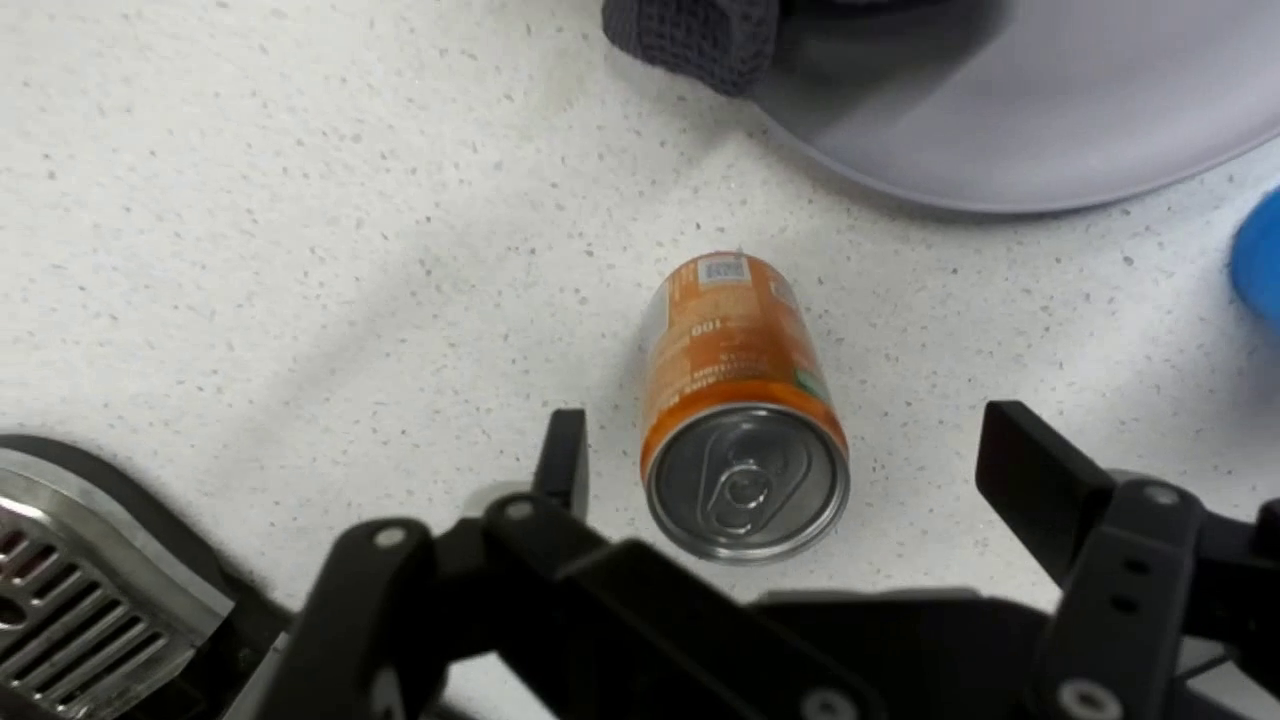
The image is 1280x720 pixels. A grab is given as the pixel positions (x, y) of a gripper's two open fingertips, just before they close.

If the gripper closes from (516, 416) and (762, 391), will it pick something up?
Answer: No

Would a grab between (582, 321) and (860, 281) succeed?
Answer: No

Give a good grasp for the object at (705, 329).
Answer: [[611, 440], [866, 407]]

